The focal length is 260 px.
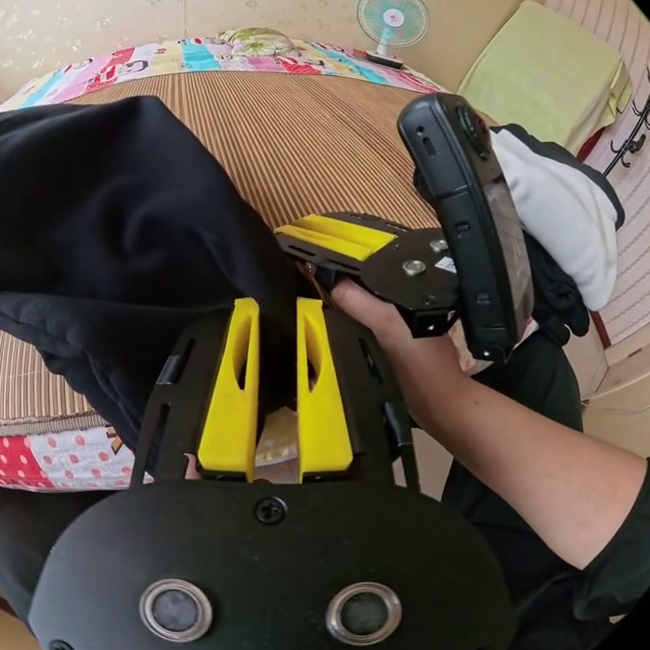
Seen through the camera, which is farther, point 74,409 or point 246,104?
point 246,104

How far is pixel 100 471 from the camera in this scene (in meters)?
0.137

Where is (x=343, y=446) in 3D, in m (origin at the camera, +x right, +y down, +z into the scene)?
(0.006, 0.034, 0.070)

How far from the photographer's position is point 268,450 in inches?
7.65

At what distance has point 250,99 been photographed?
0.368m

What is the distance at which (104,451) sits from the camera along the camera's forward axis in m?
0.139

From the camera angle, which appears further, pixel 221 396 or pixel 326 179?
pixel 326 179

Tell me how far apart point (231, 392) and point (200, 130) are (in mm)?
412

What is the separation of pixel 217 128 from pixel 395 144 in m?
0.291

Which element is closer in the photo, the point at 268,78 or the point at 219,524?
the point at 219,524

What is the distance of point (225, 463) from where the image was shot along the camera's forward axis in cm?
6.1

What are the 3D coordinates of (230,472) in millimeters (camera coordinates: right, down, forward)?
(-23, 39, 60)

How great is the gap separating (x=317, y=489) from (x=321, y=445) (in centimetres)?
1.7

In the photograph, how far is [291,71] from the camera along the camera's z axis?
0.497 m

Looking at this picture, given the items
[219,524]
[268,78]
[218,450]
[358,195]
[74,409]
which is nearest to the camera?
[219,524]

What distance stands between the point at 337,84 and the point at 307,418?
0.776m

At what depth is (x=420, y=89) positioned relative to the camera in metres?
0.692

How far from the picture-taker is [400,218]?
0.279 metres

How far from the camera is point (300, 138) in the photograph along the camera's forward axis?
1.052 feet

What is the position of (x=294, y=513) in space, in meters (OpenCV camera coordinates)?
(-0.005, 0.040, 0.048)

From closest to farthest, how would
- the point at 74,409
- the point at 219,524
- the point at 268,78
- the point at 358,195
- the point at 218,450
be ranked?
the point at 219,524 < the point at 218,450 < the point at 74,409 < the point at 358,195 < the point at 268,78

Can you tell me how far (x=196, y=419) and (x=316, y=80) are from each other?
0.776 m
